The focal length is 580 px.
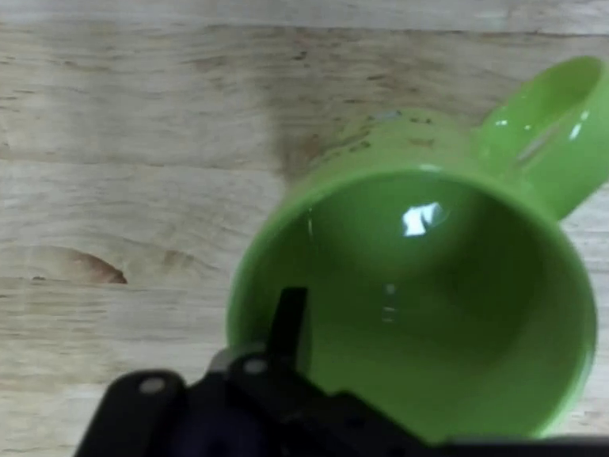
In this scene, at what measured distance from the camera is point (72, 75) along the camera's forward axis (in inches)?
8.78

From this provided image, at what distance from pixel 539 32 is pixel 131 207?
6.50 inches

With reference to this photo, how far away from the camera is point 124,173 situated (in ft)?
0.766

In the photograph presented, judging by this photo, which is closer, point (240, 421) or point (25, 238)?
point (240, 421)

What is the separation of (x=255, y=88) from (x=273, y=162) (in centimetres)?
2.8

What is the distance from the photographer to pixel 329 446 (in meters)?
0.087

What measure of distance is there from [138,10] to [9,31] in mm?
49

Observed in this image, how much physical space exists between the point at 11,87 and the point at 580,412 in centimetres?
26.4

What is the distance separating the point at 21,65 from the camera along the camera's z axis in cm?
22.4

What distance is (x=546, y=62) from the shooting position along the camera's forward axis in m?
0.195

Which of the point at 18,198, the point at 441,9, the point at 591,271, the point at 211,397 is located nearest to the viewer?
the point at 211,397

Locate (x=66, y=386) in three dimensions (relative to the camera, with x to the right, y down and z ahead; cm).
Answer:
(-10.8, 7.3, 27.5)

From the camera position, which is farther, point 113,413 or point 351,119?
point 351,119

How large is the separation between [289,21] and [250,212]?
0.072m

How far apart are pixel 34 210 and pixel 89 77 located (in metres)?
0.061

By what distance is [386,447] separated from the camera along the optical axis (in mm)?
85

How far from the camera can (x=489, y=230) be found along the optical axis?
202 millimetres

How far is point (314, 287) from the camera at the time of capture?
0.663ft

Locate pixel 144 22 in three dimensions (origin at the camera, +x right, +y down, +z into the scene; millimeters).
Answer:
(-56, -72, 212)

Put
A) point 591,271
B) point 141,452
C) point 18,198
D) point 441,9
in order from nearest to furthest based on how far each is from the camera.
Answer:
point 141,452
point 441,9
point 591,271
point 18,198

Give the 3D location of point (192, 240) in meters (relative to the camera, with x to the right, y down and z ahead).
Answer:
(-0.045, 0.005, 0.239)

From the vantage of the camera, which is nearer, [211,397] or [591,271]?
[211,397]

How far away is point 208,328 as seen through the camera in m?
0.253
